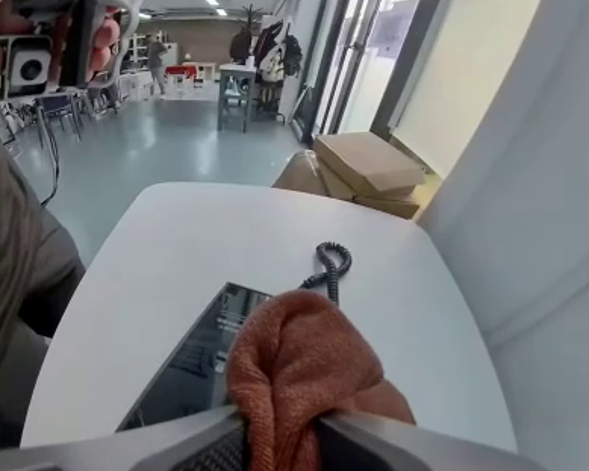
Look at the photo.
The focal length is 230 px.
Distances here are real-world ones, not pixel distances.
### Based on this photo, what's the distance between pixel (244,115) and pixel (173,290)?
301.9 cm

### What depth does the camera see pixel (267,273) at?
28.9 cm

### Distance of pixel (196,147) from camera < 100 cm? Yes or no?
no

